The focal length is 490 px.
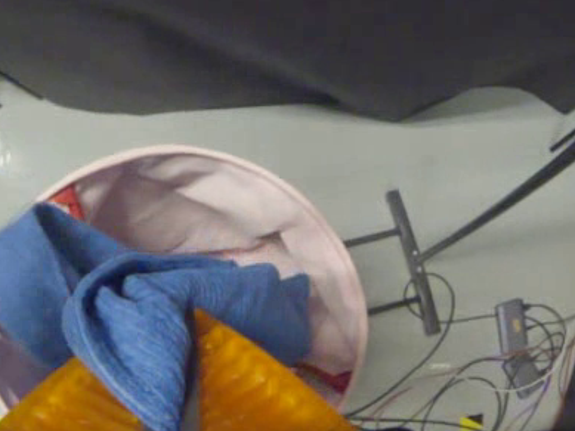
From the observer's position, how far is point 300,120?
1.118 meters

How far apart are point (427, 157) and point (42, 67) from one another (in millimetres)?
919

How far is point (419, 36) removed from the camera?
730mm

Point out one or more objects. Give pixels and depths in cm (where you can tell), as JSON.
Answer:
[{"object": "blue garment", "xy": [130, 312]}, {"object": "short metal bar", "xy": [419, 282], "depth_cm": 97.4}, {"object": "hamper", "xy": [235, 210]}]

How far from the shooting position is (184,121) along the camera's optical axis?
3.562ft

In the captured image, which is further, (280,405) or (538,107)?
(538,107)

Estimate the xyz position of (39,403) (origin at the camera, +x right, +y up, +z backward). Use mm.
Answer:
(-53, -53, -92)

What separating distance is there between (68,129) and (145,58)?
1.255 feet

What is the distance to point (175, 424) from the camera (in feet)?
0.310

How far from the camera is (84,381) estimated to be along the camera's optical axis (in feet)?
0.336

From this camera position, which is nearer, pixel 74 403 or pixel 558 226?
pixel 74 403

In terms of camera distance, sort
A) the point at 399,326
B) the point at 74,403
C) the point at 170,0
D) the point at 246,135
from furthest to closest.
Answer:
the point at 246,135, the point at 399,326, the point at 170,0, the point at 74,403

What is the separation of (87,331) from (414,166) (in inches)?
42.77

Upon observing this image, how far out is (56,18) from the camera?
2.157 ft

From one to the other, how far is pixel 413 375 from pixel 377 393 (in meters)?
0.085

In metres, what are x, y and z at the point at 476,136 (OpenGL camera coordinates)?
(0.508, 0.207, -1.164)

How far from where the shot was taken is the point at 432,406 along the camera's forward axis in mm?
925

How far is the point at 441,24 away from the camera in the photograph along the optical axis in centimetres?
69.2
